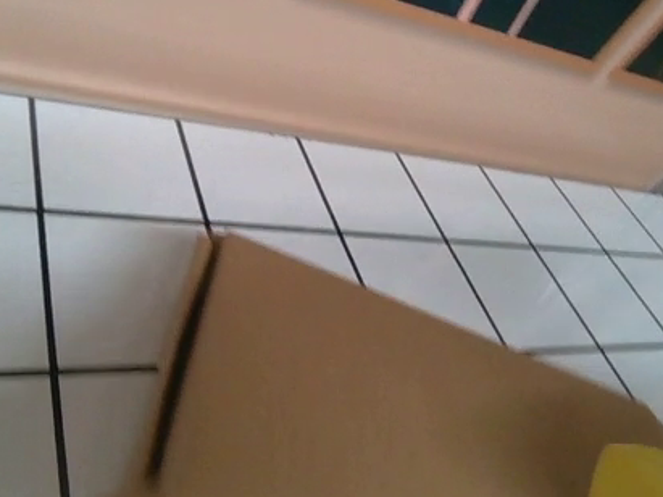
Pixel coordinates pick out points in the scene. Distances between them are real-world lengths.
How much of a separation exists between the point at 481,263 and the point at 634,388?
0.14m

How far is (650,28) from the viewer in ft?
1.96

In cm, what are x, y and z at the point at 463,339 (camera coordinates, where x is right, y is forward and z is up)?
(6.7, 33.6, -4.7)

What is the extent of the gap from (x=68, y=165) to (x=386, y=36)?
26.5cm

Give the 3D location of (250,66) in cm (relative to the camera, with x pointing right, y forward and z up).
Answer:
(-6.1, 47.6, 13.7)

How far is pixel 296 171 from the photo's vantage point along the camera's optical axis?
1.544 feet

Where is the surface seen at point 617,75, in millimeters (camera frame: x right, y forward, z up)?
(269, 630, 165)

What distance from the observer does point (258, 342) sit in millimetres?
274

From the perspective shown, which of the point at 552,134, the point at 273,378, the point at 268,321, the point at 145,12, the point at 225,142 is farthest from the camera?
the point at 552,134

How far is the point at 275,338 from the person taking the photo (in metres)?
0.28

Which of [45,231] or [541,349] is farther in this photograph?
[541,349]

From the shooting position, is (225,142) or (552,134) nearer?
(225,142)

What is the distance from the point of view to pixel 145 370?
1.001 ft

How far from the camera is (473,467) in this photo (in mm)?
278

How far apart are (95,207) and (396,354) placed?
0.618 feet

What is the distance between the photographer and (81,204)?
0.35m

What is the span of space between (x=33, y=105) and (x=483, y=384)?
312 millimetres

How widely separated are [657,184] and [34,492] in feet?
2.58

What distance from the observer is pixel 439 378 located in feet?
1.01

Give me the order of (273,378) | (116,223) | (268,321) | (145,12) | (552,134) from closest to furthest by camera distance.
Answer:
(273,378) → (268,321) → (116,223) → (145,12) → (552,134)

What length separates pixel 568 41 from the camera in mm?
573

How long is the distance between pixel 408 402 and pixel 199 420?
0.10m

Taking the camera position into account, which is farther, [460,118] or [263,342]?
[460,118]
